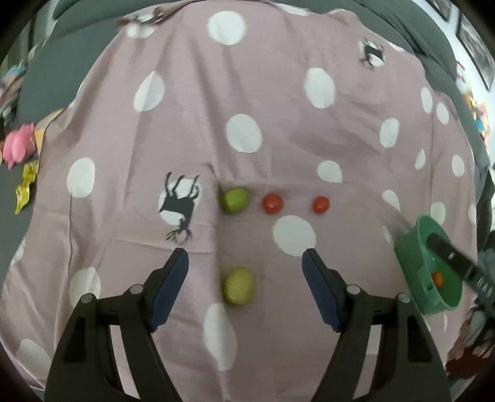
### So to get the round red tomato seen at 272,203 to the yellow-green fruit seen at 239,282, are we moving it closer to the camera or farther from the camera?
closer

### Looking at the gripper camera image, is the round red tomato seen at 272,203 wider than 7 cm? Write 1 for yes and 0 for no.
0

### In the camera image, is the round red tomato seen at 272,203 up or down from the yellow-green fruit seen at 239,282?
up

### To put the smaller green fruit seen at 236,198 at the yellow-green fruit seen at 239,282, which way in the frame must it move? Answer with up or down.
down

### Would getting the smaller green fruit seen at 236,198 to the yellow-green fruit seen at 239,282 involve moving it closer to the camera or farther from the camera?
closer

